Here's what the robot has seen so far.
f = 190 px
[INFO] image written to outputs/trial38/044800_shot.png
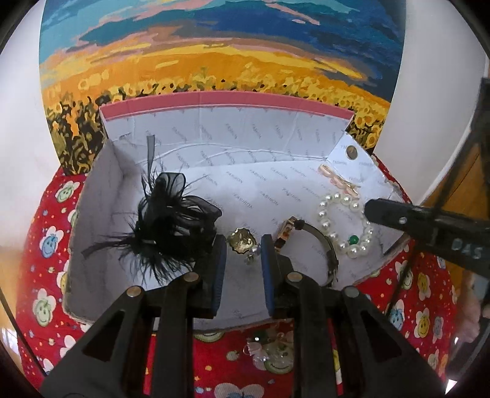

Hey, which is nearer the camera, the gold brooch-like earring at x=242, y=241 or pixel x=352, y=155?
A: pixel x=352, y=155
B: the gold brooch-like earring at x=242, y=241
B: the gold brooch-like earring at x=242, y=241

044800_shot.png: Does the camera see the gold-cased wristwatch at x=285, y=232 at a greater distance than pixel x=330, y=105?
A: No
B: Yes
A: No

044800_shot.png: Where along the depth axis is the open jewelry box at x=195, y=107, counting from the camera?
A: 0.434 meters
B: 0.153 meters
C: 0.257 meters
B: 0.153 meters

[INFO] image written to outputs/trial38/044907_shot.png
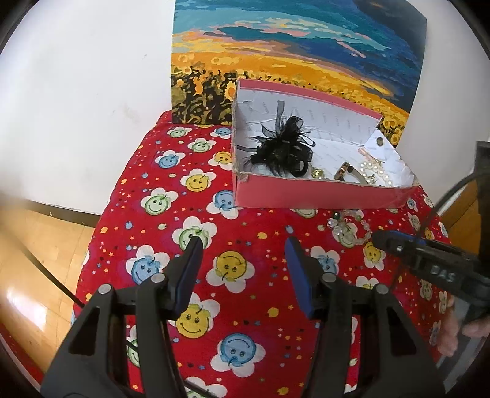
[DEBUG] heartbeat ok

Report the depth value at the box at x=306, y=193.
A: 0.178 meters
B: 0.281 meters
A: 0.178 meters

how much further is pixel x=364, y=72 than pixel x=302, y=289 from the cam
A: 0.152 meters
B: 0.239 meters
A: 0.152 meters

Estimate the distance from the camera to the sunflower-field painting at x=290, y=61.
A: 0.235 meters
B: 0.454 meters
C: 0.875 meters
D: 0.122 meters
A: 0.235 meters

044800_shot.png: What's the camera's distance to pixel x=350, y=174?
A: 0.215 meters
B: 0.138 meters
A: 0.215 meters

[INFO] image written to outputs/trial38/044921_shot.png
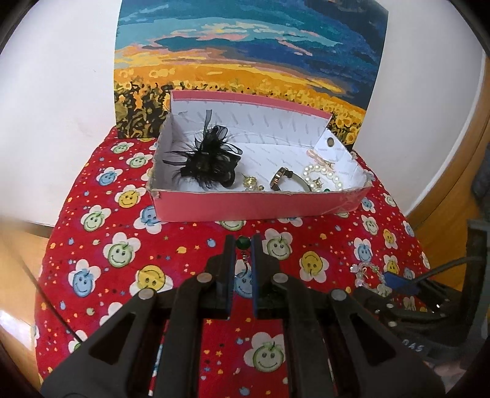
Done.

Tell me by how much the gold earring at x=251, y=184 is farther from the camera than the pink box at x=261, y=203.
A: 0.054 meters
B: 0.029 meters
A: 0.054 meters

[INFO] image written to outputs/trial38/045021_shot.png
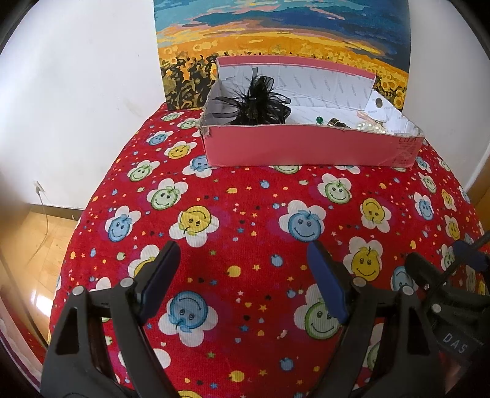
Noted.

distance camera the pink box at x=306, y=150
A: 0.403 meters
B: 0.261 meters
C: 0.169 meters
C: 0.169 meters

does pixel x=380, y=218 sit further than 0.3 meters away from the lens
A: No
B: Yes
A: No

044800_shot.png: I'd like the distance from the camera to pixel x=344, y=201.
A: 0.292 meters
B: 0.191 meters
B: 0.191 meters

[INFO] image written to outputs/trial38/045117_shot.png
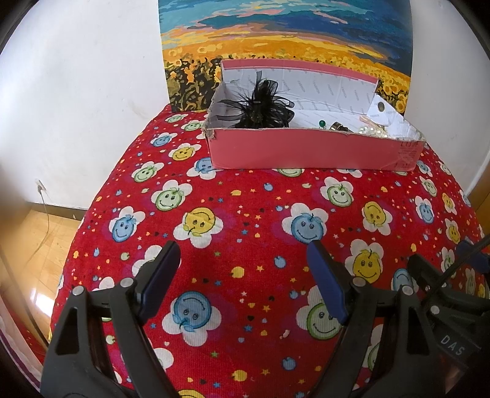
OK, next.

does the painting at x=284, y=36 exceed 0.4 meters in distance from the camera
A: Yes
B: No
B: No

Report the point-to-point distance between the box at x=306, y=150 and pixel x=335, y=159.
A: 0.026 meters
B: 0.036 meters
B: 0.036 meters

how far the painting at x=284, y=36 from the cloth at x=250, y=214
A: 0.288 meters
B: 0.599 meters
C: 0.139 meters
A: 0.288 meters

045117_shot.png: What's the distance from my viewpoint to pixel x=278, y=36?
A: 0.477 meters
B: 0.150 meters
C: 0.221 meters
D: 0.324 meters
C: 0.221 meters

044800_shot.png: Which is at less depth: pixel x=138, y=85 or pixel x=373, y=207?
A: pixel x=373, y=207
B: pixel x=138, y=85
A: pixel x=373, y=207

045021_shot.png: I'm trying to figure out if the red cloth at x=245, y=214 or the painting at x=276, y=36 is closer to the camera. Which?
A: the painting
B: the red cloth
B: the red cloth

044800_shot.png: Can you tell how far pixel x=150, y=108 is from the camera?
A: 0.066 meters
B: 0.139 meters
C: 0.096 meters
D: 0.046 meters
B: 0.139 meters

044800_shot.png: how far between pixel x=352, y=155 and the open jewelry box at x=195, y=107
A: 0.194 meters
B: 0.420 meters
A: 0.194 meters

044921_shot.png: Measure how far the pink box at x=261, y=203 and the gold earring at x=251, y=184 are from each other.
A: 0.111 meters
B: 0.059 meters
B: 0.059 meters

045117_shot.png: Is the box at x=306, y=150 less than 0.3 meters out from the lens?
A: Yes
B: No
A: Yes

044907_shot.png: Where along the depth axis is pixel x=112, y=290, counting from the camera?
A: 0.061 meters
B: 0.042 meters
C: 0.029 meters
A: 0.061 meters

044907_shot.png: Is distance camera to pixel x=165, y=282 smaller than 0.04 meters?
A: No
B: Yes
A: No

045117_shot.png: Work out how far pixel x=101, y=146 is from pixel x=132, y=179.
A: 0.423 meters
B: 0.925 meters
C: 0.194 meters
A: 0.423 meters

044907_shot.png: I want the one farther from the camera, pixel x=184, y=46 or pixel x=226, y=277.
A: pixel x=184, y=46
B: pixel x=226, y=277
A: pixel x=184, y=46

